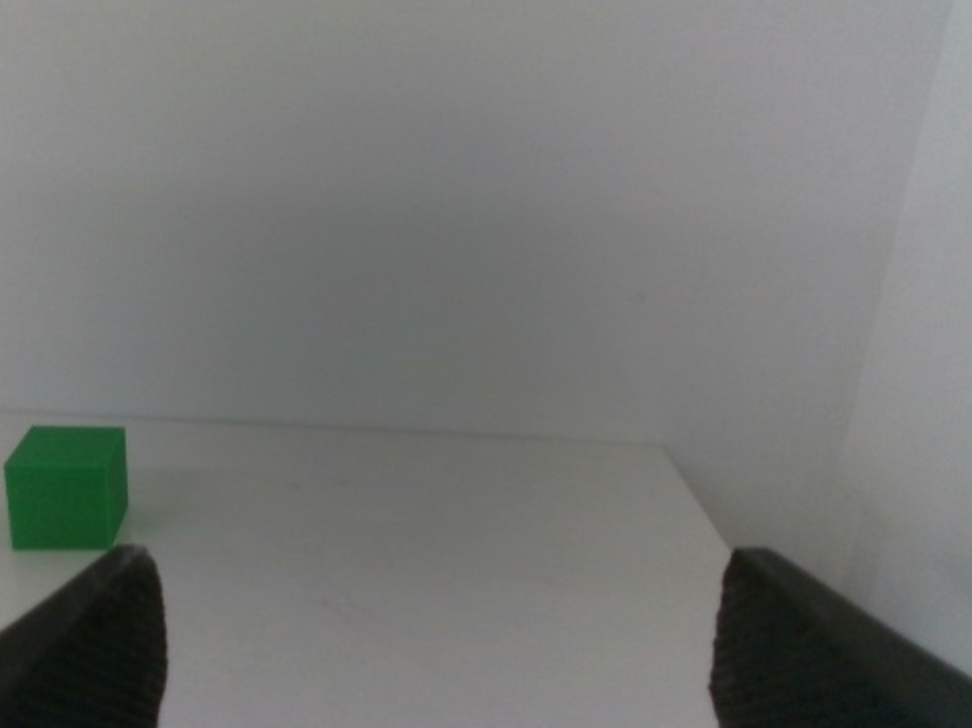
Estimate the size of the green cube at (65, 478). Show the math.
Physical size ≈ 6.7 cm
Edge pixels: (65, 426), (65, 548)
Size in pixels = 548 − 426 = 122 px
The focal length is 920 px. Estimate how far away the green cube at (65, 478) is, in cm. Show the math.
Depth = focal length × physical size / size in pixels = 920 × 6.7 / 122 = 50.5 cm
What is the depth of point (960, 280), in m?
0.55
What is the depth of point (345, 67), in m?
0.58
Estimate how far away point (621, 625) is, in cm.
46.4
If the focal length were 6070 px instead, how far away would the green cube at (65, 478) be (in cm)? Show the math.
Depth = focal length × physical size / size in pixels = 6070 × 6.7 / 122 = 333.4 cm
